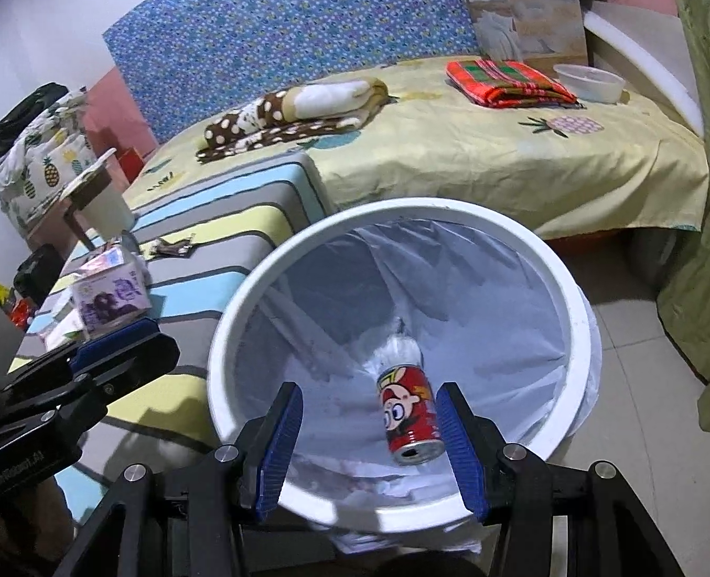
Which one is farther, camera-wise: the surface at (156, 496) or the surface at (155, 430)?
the surface at (155, 430)
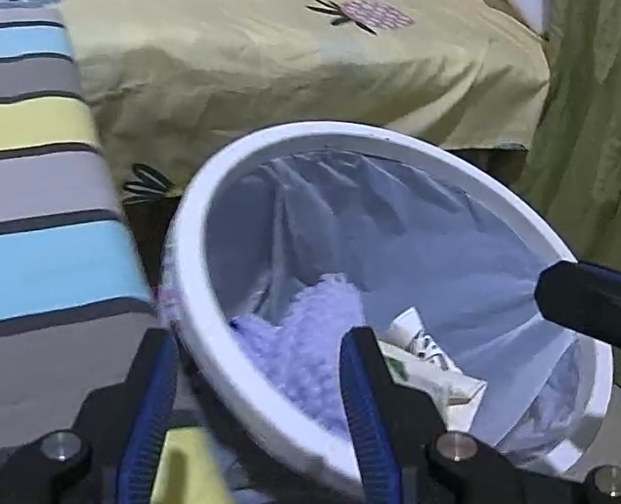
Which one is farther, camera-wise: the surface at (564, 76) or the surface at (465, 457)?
the surface at (564, 76)
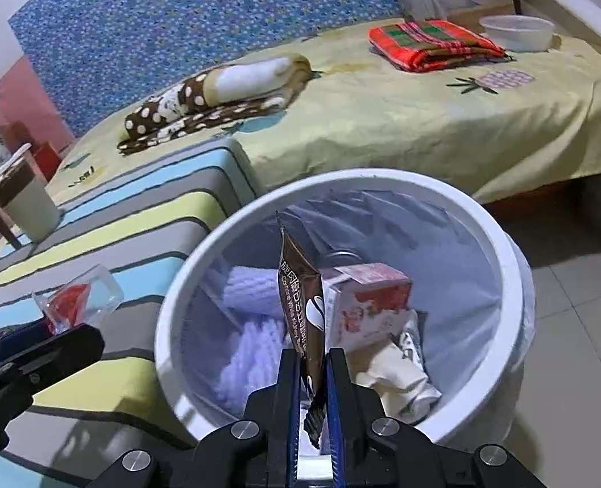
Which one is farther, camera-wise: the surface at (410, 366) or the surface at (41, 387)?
the surface at (410, 366)
